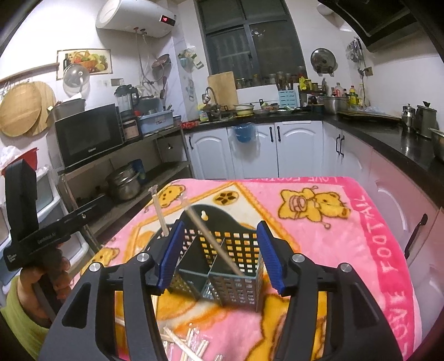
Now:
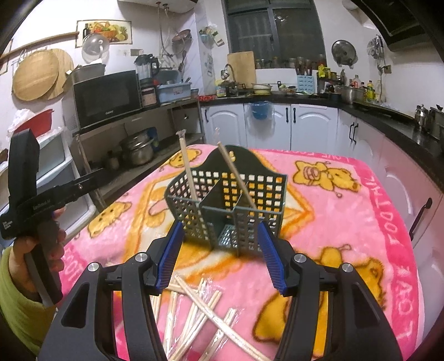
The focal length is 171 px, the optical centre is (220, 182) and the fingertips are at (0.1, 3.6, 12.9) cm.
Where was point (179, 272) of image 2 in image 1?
[167, 323]
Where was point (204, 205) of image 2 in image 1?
[182, 267]
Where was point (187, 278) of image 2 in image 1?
[176, 328]
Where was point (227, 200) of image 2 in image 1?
[207, 253]
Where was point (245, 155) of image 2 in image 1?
[219, 214]
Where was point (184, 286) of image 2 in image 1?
[173, 337]
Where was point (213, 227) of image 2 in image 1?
[193, 285]
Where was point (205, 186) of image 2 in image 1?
[184, 241]
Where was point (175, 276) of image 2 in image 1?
[164, 328]
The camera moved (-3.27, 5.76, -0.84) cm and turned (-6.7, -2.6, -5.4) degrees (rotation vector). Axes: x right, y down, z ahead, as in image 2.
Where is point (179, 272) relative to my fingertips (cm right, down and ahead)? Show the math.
In image 1: (167, 323)
Lens distortion: too large to triangulate
Depth ≈ 24.8 cm
Right of the camera ≈ -6.8 cm
Down from the camera ≈ 14.8 cm
Offset = (right, down, depth) − fingertips = (-6.8, 14.8, 24.8) − (0.1, 3.6, 12.9) = (-6.9, 11.2, 11.9) cm
Is that point where the fingertips would close? no
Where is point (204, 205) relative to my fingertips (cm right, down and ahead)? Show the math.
In image 1: (182, 267)
Lens distortion: too large to triangulate
Depth ≈ 24.4 cm
Right of the camera = (x − centre x) × depth ÷ focal length = (204 − 220) × 24.4 ÷ 171 = -2.3 cm
Down from the camera = (y − centre y) × depth ÷ focal length = (205 − 182) × 24.4 ÷ 171 = 3.3 cm
Offset = (right, down, depth) − fingertips = (-2.3, 3.3, 24.4) − (0.1, 3.6, 12.9) = (-2.4, -0.3, 11.5) cm
Is that point where the fingertips would close? no
